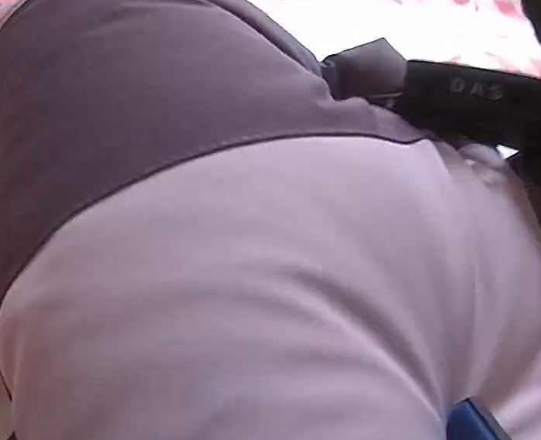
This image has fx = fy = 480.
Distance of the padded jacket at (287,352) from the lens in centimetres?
Looking through the camera, the padded jacket at (287,352) is about 7.7 cm away.
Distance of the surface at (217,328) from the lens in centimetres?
Looking through the camera, the surface at (217,328) is about 7.6 cm away.
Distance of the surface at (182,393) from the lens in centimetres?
Looking through the camera, the surface at (182,393) is about 7.1 cm away.
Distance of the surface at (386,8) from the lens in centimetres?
Looking through the camera, the surface at (386,8) is about 68.4 cm away.
